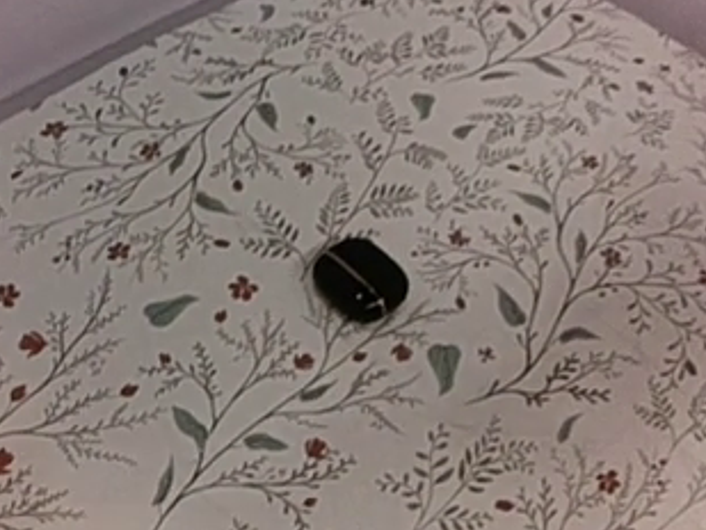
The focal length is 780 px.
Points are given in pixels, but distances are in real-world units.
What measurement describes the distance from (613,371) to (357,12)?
14.94 inches

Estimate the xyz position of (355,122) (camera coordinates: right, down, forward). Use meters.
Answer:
(0.002, -0.103, 0.558)

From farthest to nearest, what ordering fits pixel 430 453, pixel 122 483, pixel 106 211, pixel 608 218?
pixel 608 218 → pixel 106 211 → pixel 430 453 → pixel 122 483

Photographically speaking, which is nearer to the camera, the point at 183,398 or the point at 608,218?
the point at 183,398

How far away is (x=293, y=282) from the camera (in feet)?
1.52

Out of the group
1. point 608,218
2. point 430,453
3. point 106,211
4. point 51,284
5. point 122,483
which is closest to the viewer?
point 122,483

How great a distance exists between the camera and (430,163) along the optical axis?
54.1cm

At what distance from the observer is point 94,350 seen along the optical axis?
0.42m

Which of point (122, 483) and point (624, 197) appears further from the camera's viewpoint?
point (624, 197)

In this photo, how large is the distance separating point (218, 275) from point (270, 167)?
98 millimetres

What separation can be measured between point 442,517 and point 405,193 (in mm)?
224

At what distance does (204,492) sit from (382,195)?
23.2 centimetres

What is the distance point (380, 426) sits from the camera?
412 millimetres

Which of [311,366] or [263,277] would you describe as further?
[263,277]

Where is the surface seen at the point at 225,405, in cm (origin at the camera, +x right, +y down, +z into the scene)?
(-6.7, 7.5, 40.8)

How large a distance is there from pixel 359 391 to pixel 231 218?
14.3cm

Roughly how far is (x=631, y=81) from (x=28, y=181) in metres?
0.49

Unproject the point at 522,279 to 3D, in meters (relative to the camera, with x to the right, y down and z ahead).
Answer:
(0.106, 0.010, 0.485)

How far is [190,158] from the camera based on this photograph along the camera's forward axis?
517 mm

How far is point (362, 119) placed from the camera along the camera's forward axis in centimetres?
56.1

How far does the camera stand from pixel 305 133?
0.55 metres

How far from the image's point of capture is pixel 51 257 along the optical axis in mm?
453

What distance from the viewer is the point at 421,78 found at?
600 mm
